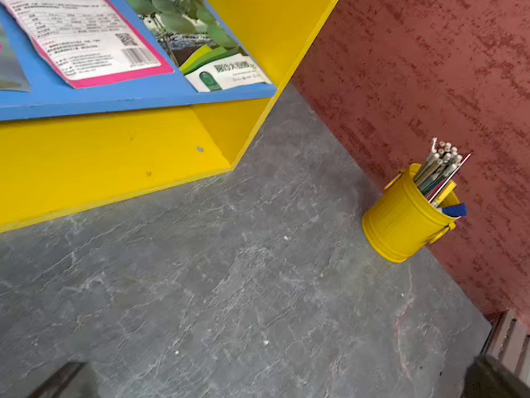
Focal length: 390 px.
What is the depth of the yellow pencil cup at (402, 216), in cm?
54.6
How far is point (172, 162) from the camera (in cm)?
48.1
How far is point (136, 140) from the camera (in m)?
0.473
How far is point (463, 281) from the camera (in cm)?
71.2
